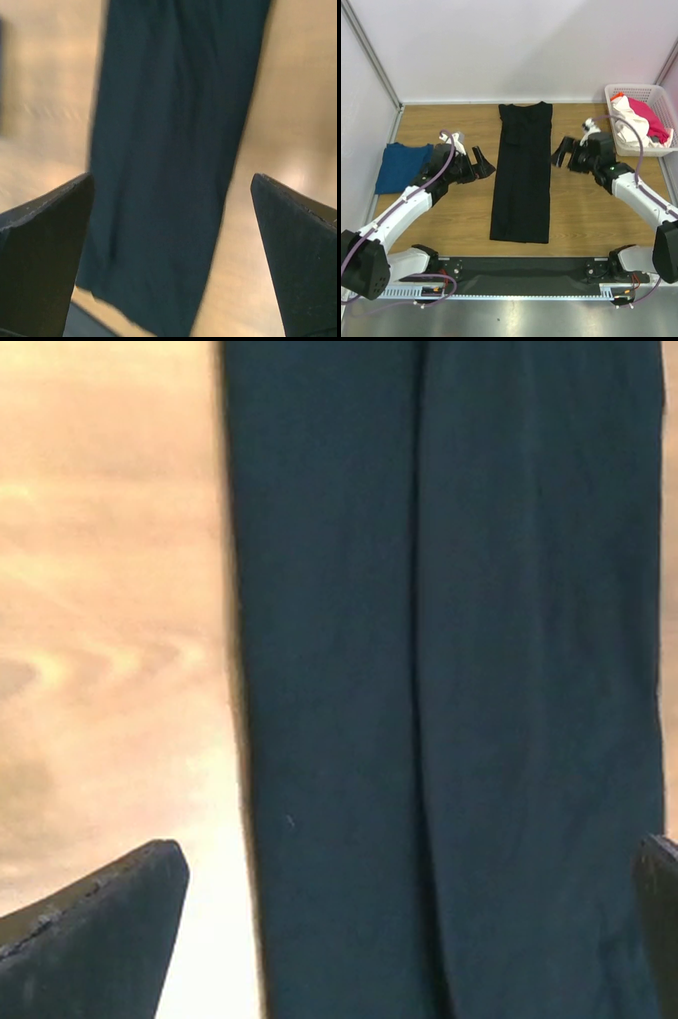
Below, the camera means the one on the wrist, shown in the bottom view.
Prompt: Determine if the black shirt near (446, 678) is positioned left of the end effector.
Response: No.

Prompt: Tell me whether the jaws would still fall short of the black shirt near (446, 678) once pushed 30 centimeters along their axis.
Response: No.

